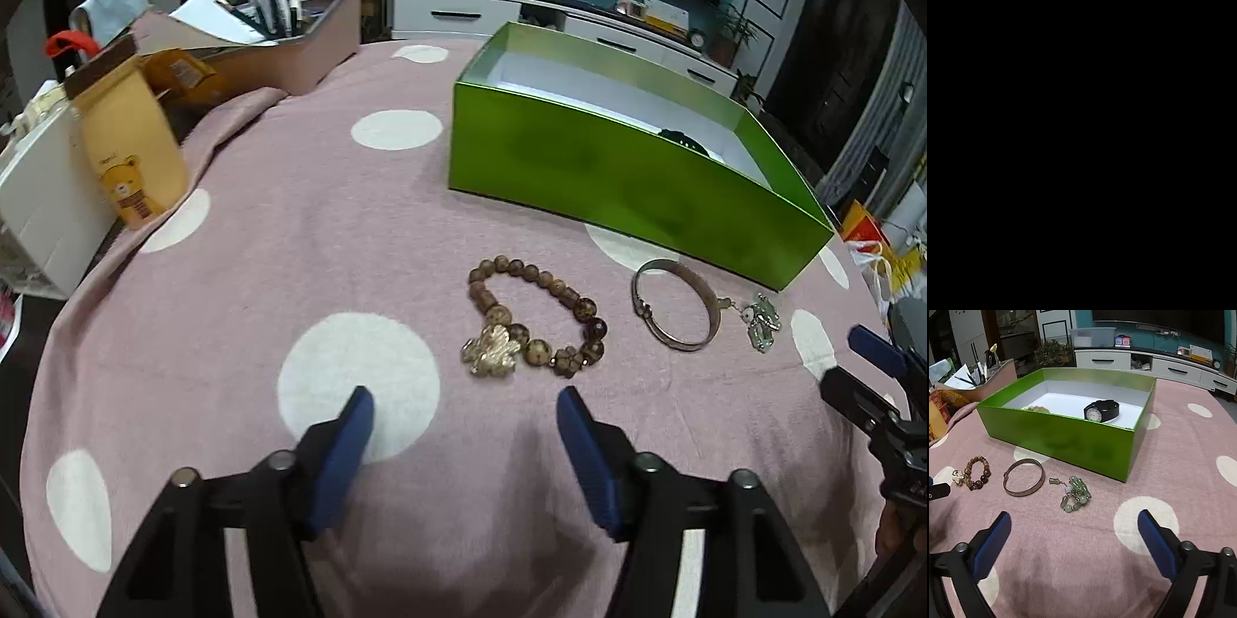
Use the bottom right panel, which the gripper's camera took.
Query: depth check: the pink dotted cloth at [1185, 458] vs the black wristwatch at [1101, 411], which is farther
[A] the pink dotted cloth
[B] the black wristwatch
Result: B
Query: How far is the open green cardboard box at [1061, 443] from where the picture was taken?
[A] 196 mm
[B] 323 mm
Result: A
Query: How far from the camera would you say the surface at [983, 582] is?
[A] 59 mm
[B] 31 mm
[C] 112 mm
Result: C
